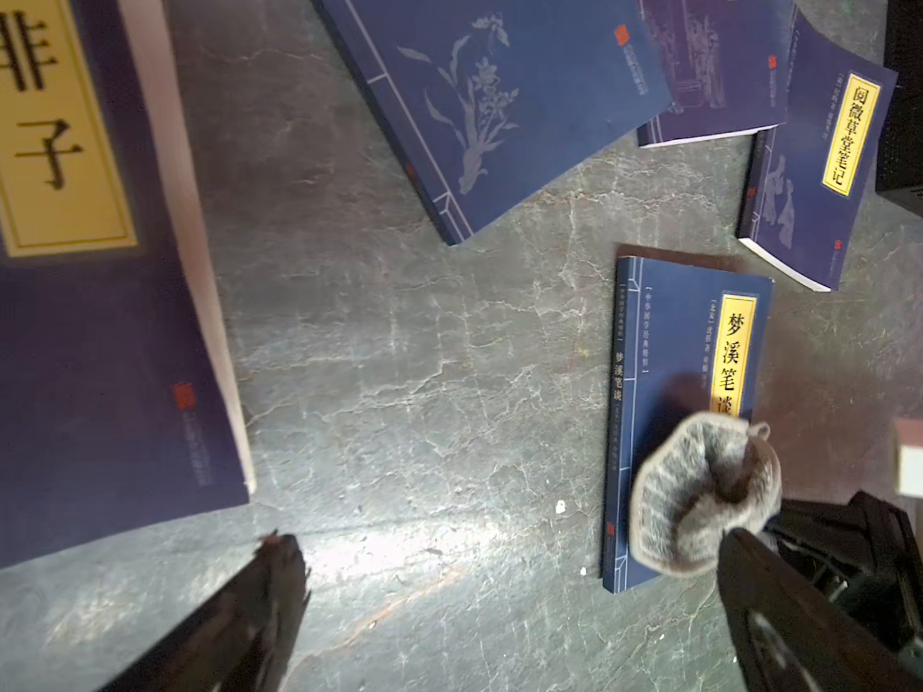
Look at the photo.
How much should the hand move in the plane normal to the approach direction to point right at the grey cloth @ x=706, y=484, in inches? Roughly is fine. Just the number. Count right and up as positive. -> [5, -5]
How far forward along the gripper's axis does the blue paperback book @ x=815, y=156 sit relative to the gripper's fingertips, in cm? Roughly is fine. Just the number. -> 31
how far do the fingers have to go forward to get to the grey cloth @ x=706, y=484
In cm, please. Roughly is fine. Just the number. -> 12
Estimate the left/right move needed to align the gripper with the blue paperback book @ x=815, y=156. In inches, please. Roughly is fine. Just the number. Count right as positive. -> 10
